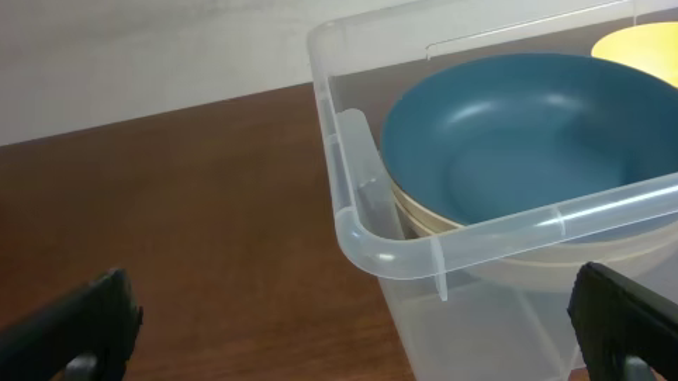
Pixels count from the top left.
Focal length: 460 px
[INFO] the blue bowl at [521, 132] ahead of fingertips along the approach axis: 26.3cm.
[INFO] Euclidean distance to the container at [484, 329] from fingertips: 19.8cm.
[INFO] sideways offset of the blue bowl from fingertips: Right by 13.2cm.
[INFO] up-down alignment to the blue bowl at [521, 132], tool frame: Down by 9.5cm.
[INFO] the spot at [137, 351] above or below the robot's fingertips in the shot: Below.
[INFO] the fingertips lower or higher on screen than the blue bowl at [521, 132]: Lower.
